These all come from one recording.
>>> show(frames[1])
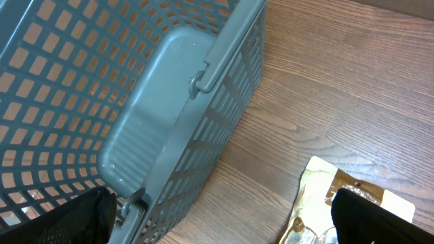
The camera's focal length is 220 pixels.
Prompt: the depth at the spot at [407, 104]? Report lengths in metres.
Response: approx. 0.349 meters

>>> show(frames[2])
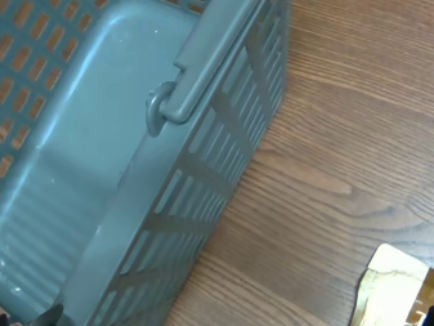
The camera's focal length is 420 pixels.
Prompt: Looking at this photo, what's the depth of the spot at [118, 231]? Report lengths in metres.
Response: approx. 0.153 meters

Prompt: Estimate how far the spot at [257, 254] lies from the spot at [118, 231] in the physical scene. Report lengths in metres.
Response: approx. 0.269 meters

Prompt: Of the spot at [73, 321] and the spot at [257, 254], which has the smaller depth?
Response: the spot at [73, 321]

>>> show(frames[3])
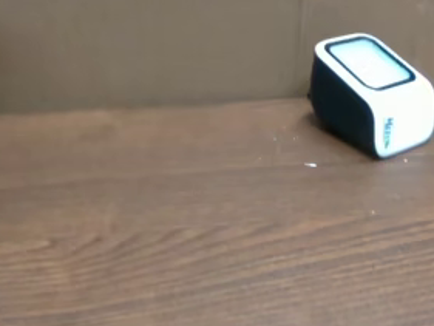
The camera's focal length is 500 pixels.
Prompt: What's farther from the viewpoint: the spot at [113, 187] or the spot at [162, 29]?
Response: the spot at [162, 29]

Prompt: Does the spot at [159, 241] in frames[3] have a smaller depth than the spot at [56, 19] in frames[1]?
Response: no

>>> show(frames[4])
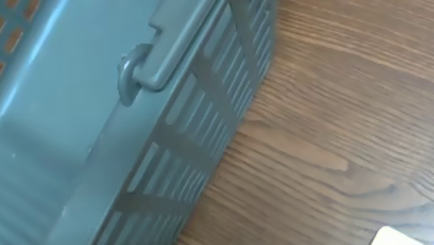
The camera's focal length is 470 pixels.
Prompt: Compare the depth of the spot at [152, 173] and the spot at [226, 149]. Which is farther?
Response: the spot at [226, 149]

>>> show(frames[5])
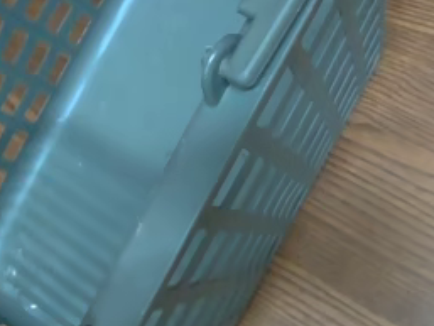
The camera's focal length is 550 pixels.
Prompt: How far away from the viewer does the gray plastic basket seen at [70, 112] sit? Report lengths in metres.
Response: approx. 0.489 meters

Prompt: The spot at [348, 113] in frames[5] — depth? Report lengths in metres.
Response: approx. 0.375 meters

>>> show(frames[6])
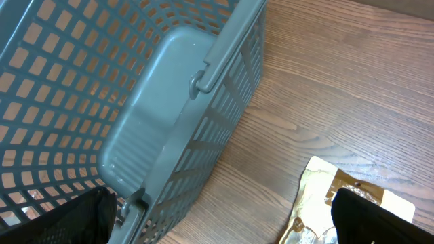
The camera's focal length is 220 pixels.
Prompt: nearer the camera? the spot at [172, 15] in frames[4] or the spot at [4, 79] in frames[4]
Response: the spot at [172, 15] in frames[4]

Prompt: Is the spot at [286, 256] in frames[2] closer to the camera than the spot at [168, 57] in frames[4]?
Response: no

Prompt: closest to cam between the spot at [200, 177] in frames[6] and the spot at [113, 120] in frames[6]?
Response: the spot at [200, 177] in frames[6]

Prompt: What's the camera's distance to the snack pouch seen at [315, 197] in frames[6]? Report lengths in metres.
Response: approx. 0.343 meters

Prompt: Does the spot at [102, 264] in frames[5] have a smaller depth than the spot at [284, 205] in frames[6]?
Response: no

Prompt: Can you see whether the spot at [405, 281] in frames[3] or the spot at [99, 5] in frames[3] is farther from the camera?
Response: the spot at [99, 5] in frames[3]

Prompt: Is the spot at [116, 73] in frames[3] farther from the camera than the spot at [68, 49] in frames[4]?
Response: yes

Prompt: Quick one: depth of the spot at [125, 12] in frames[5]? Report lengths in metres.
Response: approx. 0.484 meters

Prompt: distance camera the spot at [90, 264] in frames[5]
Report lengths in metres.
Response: approx. 0.459 meters

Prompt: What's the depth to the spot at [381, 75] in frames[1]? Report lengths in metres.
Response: approx. 0.366 meters

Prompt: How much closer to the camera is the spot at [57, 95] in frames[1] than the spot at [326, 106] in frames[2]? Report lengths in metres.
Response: 0.086 meters

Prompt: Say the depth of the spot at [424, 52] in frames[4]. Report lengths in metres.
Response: approx. 0.408 meters

